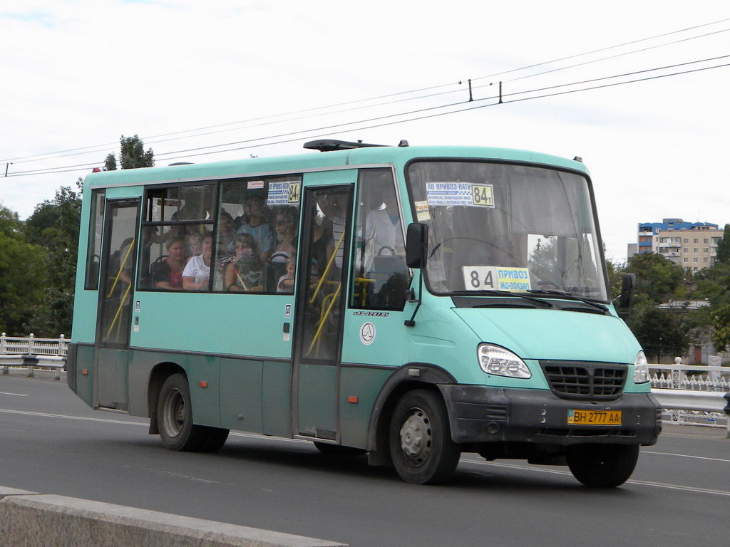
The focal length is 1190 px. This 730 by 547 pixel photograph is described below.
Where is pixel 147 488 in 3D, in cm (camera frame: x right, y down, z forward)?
(-177, 174, 964)

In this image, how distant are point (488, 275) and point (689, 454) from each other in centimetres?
628

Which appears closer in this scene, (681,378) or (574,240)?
(574,240)

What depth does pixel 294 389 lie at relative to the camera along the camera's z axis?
11258mm

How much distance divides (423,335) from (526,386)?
1039 millimetres

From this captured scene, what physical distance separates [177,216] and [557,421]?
221 inches

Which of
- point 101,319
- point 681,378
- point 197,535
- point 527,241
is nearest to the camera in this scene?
point 197,535

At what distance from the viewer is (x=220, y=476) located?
422 inches

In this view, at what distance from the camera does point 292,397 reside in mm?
11258

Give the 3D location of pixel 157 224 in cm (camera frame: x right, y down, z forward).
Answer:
(-235, -55, 1351)

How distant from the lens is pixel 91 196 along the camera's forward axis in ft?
47.7

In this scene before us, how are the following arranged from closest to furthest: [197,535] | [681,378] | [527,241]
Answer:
[197,535]
[527,241]
[681,378]

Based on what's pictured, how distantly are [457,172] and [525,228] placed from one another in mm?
766

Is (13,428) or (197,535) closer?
(197,535)

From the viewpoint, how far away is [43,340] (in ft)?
126

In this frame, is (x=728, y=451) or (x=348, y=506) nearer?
(x=348, y=506)

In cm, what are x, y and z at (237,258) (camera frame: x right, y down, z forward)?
(-131, -15, 1225)

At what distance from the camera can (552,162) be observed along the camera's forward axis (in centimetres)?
1082

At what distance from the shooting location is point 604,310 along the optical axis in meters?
10.4

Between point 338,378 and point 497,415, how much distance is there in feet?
6.48

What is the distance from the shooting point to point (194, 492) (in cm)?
941

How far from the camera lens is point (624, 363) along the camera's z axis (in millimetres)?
9758

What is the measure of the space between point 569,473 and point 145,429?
690 cm
